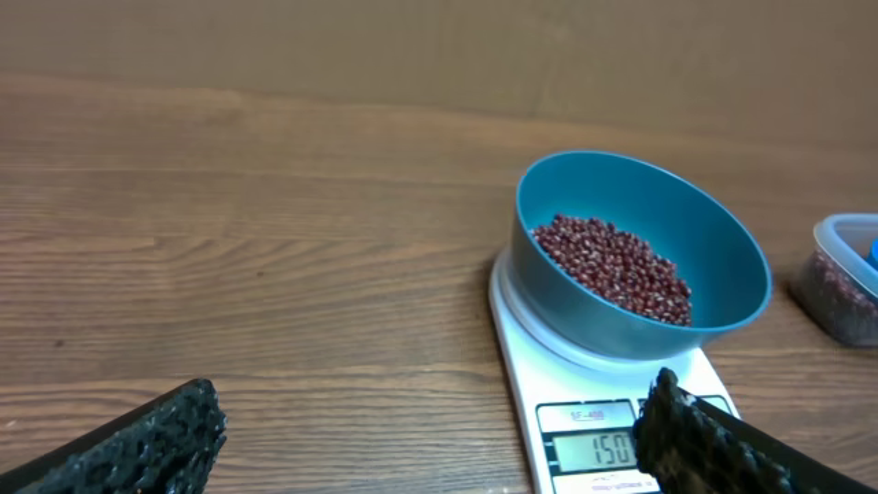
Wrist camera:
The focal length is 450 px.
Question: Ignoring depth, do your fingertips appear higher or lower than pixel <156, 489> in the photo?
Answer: The fingertips are higher in the photo.

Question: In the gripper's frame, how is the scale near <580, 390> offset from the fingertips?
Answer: Measured from the fingertips in the gripper's frame, the scale near <580, 390> lies 3.6 in to the right, 5.4 in down and 5.8 in forward.

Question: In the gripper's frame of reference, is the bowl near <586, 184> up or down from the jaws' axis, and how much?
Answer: The up/down offset of the bowl near <586, 184> from the tool axis, in gripper coordinates, is 1.6 in down.

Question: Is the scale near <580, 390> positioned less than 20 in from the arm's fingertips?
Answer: yep

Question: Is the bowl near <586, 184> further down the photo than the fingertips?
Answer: Nope.

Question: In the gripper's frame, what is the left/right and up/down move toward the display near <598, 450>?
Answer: The in-plane displacement from the gripper axis to the display near <598, 450> amounts to 3.8 in to the right and 6.1 in down.

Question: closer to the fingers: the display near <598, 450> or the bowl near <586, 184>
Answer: When the display near <598, 450> and the bowl near <586, 184> are compared by distance to the fingertips, the closer is the display.

